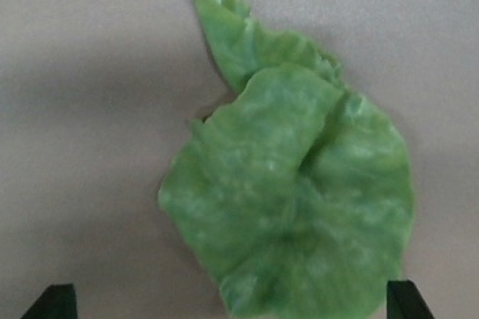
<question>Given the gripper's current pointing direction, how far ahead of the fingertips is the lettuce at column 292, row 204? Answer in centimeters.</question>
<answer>4 cm</answer>
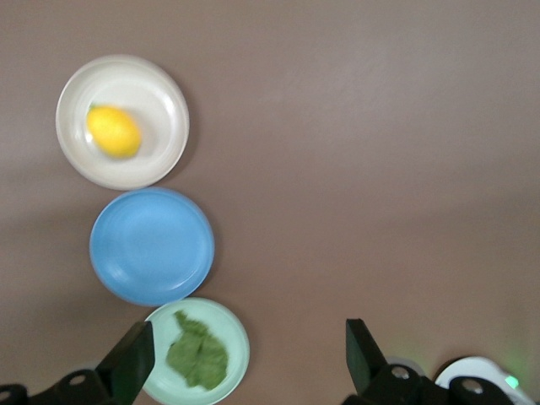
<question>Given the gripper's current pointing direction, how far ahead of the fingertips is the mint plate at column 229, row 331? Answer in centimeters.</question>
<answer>39 cm</answer>
